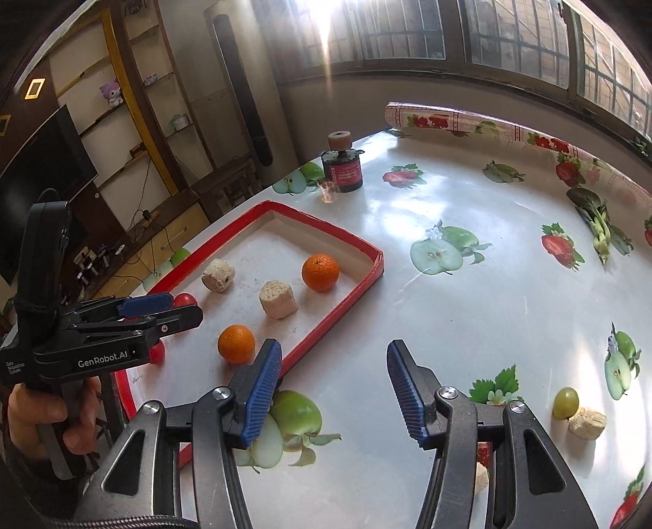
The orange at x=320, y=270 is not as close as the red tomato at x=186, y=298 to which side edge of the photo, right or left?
Left
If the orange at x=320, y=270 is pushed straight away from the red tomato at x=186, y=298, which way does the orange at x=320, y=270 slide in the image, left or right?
Right
